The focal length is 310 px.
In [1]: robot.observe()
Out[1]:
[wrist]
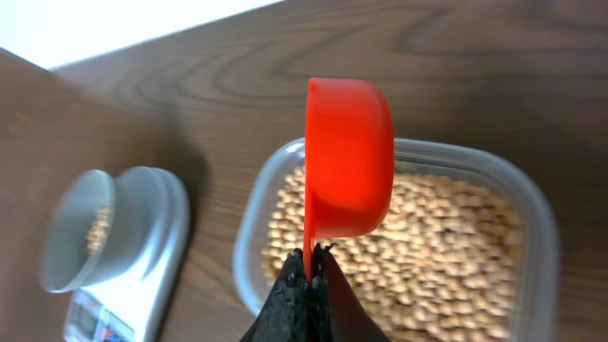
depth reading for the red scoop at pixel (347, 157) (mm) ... 91
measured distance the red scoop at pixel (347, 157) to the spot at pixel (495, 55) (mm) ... 206
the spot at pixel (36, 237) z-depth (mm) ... 548
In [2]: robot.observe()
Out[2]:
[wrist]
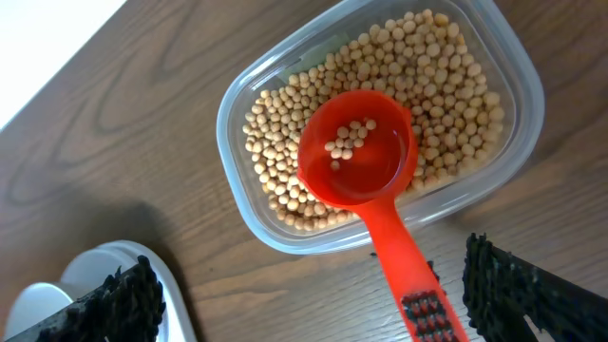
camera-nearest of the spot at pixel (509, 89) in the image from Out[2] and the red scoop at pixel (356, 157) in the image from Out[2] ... spot at pixel (509, 89) in the image from Out[2]
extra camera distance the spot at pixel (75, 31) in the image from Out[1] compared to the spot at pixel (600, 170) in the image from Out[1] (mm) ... 429
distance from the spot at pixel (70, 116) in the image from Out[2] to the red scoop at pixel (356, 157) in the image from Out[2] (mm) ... 374
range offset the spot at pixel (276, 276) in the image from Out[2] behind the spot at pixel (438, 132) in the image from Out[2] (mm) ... 86
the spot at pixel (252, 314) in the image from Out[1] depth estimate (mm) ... 264
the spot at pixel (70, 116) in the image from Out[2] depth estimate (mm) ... 375
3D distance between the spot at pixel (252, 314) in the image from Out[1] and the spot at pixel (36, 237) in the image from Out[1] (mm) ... 517
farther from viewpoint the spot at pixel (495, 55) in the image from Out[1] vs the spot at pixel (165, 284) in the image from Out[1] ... spot at pixel (165, 284) in the image from Out[1]
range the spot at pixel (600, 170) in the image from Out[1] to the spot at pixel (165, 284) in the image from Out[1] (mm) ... 356
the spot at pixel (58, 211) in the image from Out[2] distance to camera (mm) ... 377
